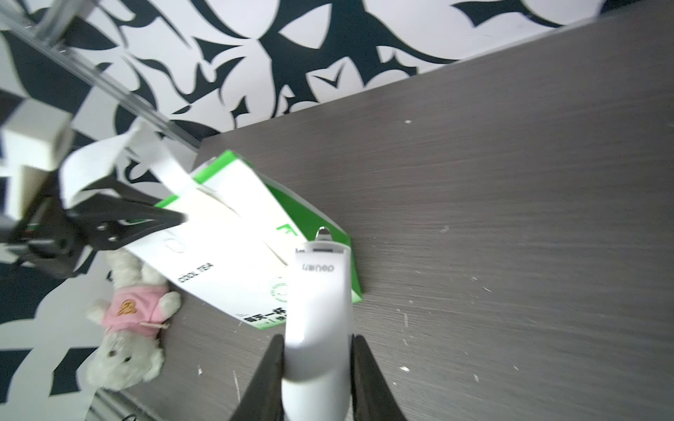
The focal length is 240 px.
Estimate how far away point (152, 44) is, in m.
0.558
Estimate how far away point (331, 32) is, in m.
0.461
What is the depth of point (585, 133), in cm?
30.5
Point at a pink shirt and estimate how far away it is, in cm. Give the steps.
Location: (134, 307)
Edge pixels: (110, 305), (161, 312)
Span in the image = √((161 - 110)² + (312 - 305)²) = 51 px
Actual span ≈ 11.6 cm
Depth = focal length × actual span / span in the image = 240 × 11.6 / 51 = 54.6 cm
